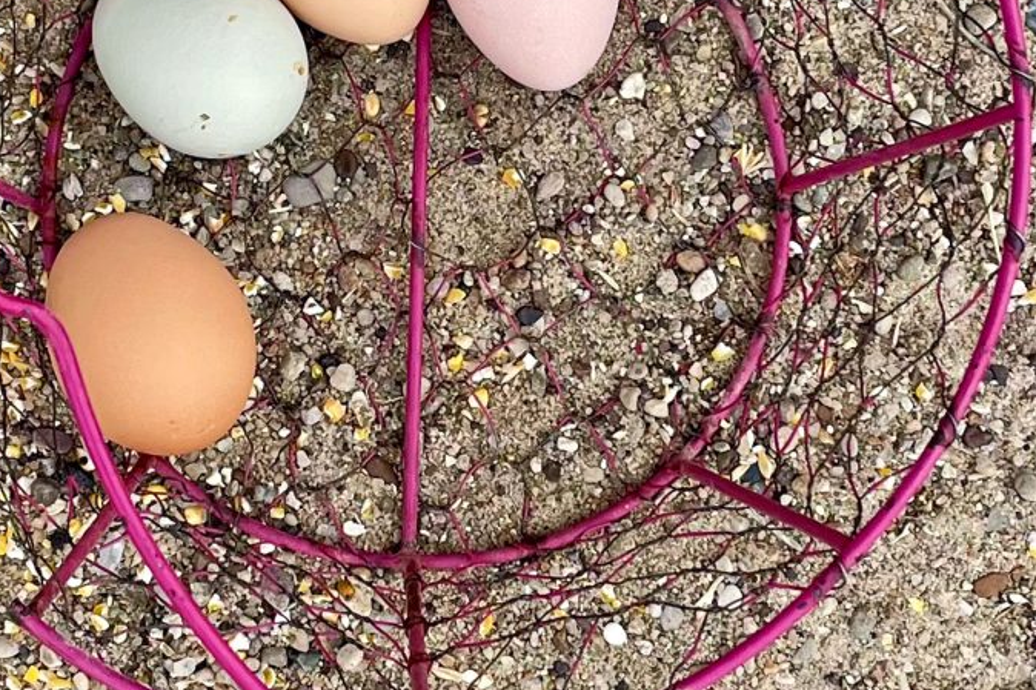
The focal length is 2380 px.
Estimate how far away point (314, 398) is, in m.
0.572
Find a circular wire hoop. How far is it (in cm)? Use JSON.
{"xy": [432, 209], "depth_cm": 57.9}
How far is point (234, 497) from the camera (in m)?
0.572
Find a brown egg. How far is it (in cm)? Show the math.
Pixel: (154, 334)
Edge pixels: (97, 220), (211, 444)
Apparent size = √((211 − 97)² + (444 − 220)²) = 251 px
Physical size ≈ 5.4 cm
Depth = focal length × physical size ÷ apparent size = 2380 × 5.4 ÷ 251 = 51.2 cm
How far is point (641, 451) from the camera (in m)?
0.579
